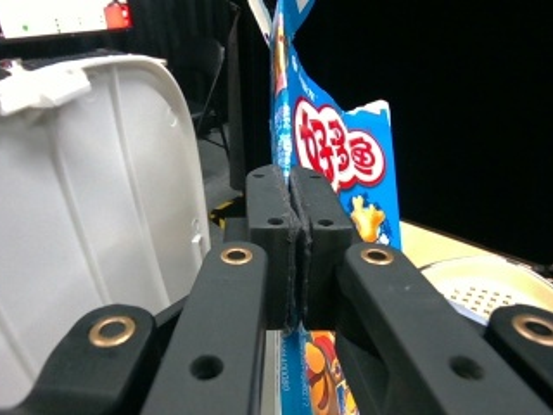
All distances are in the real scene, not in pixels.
How far is the point at (382, 286) from the point at (173, 270)? approx. 0.131 m
How far is the point at (225, 367) from the point at (273, 260)? approx. 0.038 m
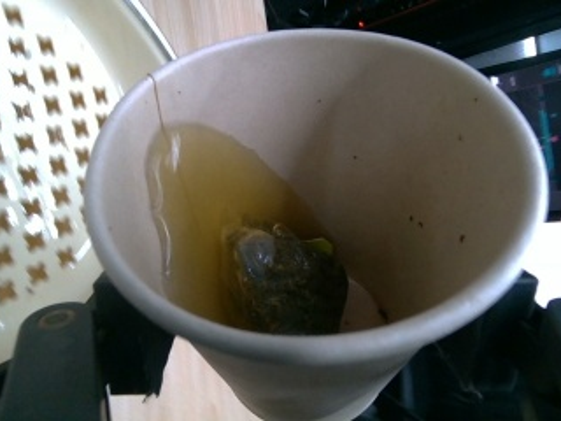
How far is the cup @ (314, 218) from the point at (23, 253)? approx. 0.101 m
How far is the point at (272, 48) from the point at (453, 246)? approx. 0.061 m
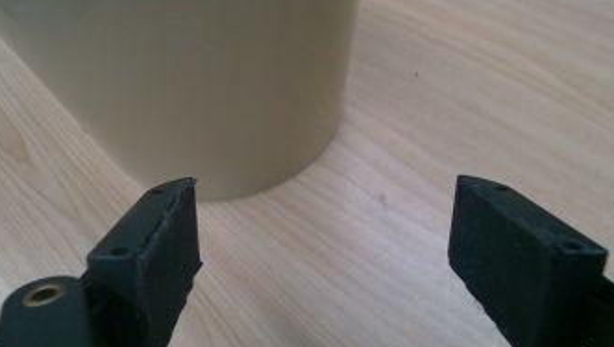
How far is the point at (367, 194) from the beige canister @ (178, 54)? approx. 0.109 m
How far is the point at (553, 159) from the point at (243, 220)? approx. 0.153 m
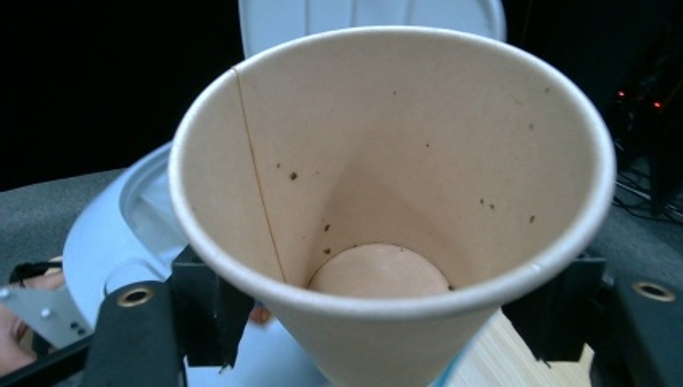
How far is the point at (200, 305) from the paper cup @ (387, 194)? approx. 0.085 m
How far is the point at (488, 23) from the point at (216, 37)? approx. 1.255 m
